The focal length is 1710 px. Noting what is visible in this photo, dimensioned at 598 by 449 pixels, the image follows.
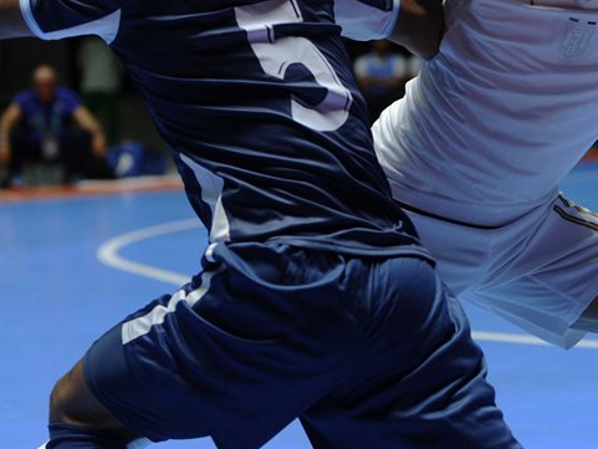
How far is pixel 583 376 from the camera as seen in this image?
250 inches

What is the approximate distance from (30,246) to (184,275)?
275cm

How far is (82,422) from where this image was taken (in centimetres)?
306

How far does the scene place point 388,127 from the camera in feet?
12.8

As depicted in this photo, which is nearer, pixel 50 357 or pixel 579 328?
pixel 579 328

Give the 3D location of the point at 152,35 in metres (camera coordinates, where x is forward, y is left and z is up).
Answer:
(2.96, 0.25, 0.32)

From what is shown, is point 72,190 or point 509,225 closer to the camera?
point 509,225

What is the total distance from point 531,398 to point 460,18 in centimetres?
264

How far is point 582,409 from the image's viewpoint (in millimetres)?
5675

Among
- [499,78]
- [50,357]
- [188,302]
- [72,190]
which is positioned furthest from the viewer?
[72,190]

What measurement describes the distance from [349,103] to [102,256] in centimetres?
812

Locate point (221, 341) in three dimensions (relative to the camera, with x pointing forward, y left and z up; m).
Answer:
(2.88, 0.13, -0.19)

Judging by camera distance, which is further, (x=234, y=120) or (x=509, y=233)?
(x=509, y=233)

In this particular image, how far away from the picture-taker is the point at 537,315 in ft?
12.6

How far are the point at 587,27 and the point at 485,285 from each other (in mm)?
652

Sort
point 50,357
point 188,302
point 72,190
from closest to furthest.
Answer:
1. point 188,302
2. point 50,357
3. point 72,190

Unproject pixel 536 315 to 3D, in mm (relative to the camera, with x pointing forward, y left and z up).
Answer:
(3841, -536, -206)

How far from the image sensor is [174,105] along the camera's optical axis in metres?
2.98

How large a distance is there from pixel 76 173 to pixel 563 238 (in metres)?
14.9

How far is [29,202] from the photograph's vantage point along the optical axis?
16.5m

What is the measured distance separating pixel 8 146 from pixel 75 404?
1520 cm

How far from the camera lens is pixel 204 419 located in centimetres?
295

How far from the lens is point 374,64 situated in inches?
706
